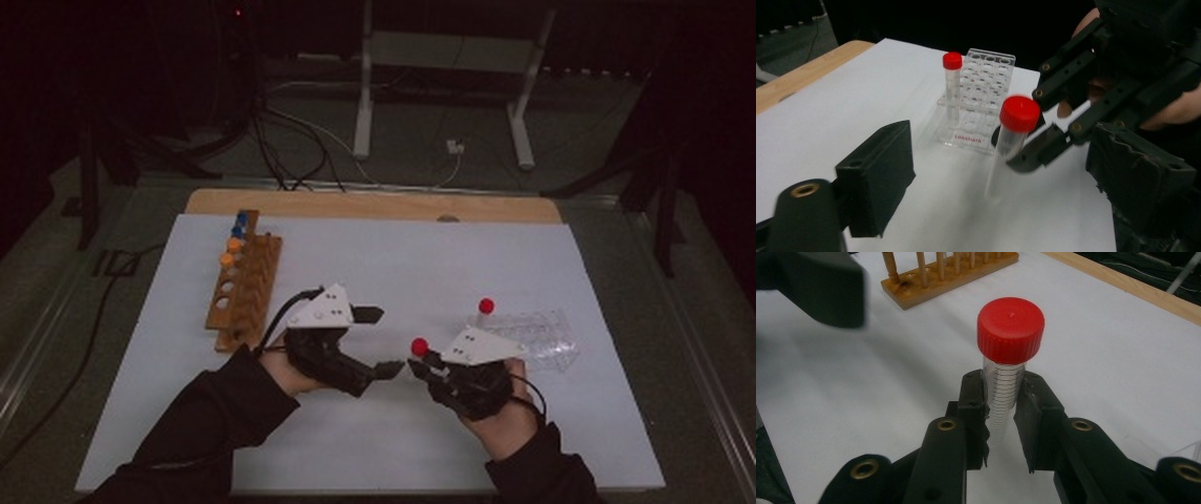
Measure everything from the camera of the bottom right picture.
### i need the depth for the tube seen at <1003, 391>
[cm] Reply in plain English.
The camera sees the tube seen at <1003, 391> at a depth of 8.3 cm.

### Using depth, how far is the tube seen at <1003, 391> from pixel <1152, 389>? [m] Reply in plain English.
Between the tube seen at <1003, 391> and pixel <1152, 389>, the distance is 0.258 m.

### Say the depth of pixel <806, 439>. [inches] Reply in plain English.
Relative to the camera, pixel <806, 439> sits at a depth of 8.3 in.

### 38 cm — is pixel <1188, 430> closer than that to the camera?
yes

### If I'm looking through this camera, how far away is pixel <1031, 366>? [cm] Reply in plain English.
The camera sees pixel <1031, 366> at a depth of 27.4 cm.

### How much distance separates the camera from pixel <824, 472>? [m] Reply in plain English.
Measured from the camera, pixel <824, 472> is 0.194 m away.

